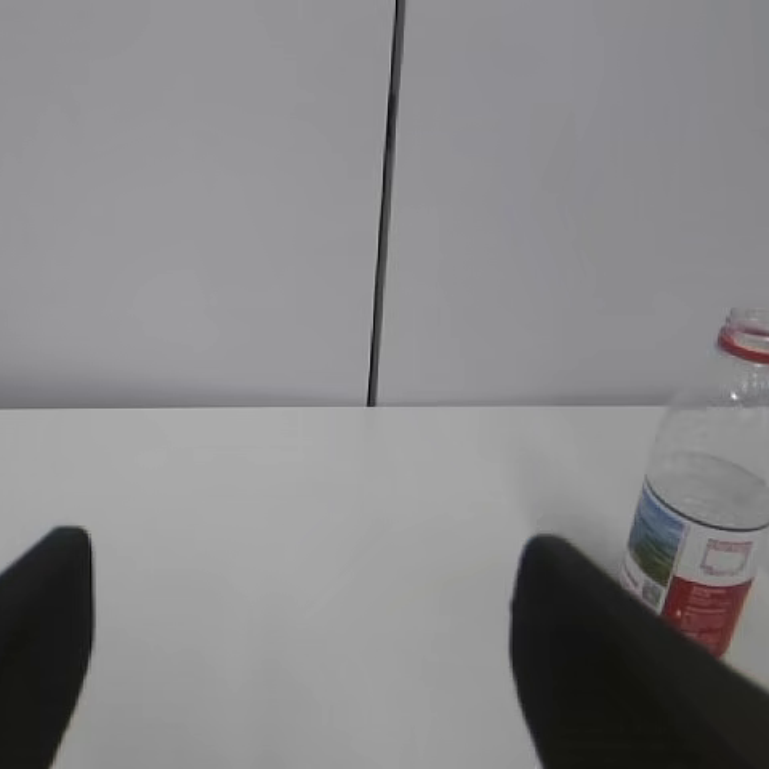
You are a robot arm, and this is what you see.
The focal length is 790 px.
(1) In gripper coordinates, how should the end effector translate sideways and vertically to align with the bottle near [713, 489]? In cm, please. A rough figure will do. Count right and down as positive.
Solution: 20, 12
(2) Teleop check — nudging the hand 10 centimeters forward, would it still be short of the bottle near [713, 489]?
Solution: yes
